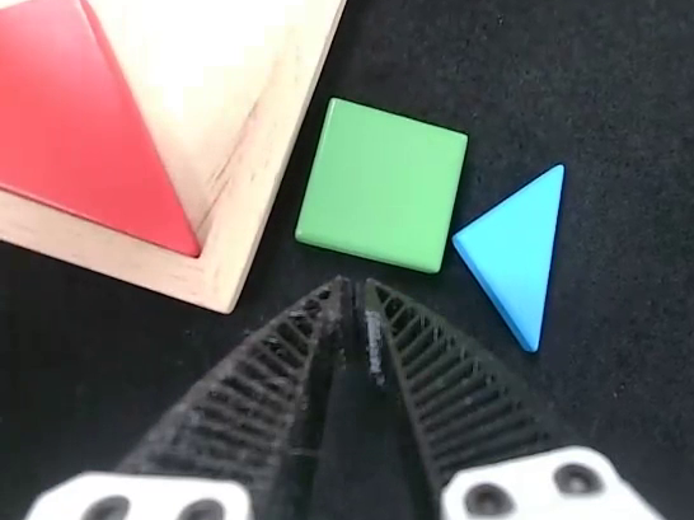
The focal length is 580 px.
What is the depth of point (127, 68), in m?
0.147
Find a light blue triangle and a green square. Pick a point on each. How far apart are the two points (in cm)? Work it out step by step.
Light blue triangle: at (515, 254), depth ≈ 14.8 cm
Green square: at (381, 184), depth ≈ 14.4 cm
Gap in the image plane ≈ 3.9 cm
Depth gap = 14.8 − 14.4 = 0.4 cm
Straight-line distance = √(gap in the image plane² + depth gap²) = √(3.9² + 0.4²) = 3.9 cm
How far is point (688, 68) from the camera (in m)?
0.171
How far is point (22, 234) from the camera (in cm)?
13.3
